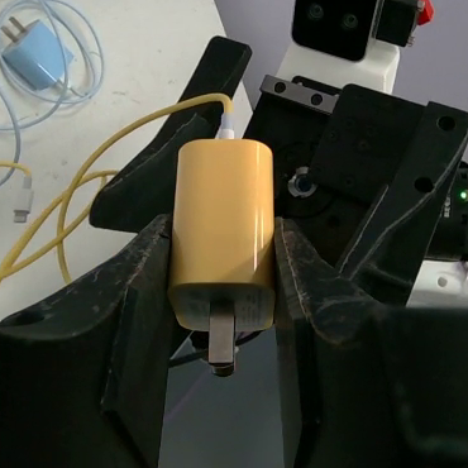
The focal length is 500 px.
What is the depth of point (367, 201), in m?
0.222
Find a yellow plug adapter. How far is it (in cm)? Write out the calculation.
Position in the image: (221, 257)
Edge pixels: (221, 139), (221, 373)
Size in the image = 373 - 139 = 234 px
Real size ~ 6.1 cm
Distance = focal length * real size / size in the image = 500 * 6.1 / 234 = 13.0 cm
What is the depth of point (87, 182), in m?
0.469
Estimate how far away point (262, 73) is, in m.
0.745
